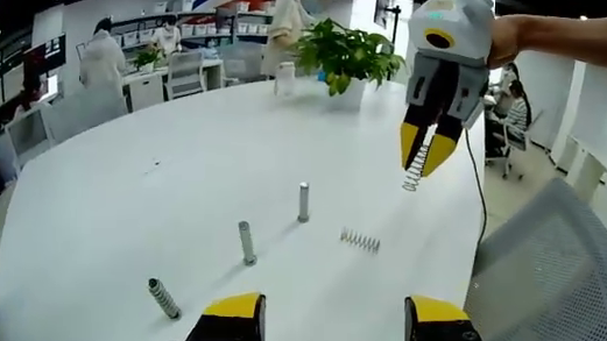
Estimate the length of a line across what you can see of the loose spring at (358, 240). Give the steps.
True span ≈ 5.5 cm
Endpoints: (340, 234), (379, 248)
Span in the image = √((379 − 340)² + (248 − 234)²) = 41 px
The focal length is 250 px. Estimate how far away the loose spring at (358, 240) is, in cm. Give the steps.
Depth = focal length × true span / span in the image = 250 × 5.5 / 41 = 33.5 cm
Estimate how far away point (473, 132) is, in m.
0.935
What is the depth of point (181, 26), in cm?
368.9
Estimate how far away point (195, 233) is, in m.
0.290
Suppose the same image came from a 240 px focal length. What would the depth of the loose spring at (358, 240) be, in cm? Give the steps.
Depth = focal length × true span / span in the image = 240 × 5.5 / 41 = 32.2 cm
